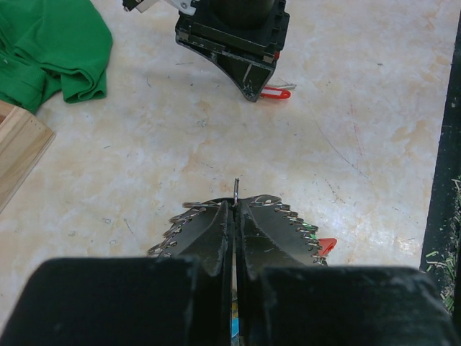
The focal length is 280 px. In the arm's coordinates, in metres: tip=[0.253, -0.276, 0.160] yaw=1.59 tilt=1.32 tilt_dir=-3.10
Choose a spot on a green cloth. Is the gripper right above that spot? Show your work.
Green cloth: at (56, 41)
Spot straight below the gripper: (251, 255)
Gap right in the picture ≈ -0.254 m
Gap up in the picture ≈ 0.274 m
Picture right, in the arm's axes = (cos(yaw), sin(yaw)) = (cos(1.59), sin(1.59)) = (-0.019, 1.000)
Picture up, in the arm's axes = (-sin(yaw), cos(yaw)) = (-1.000, -0.019)
Move = gap right × picture right + gap up × picture up = -0.254 × (-0.019, 1.000) + 0.274 × (-1.000, -0.019) = (-0.269, -0.259) m
Goal = tip + move = (0.253, -0.276) + (-0.269, -0.259) = (-0.016, -0.535) m
Distance to move = √((-0.269)² + (-0.259)²) = 0.373 m
Lined up (within 0.02 m)? 0.373 ≥ 0.02, so no
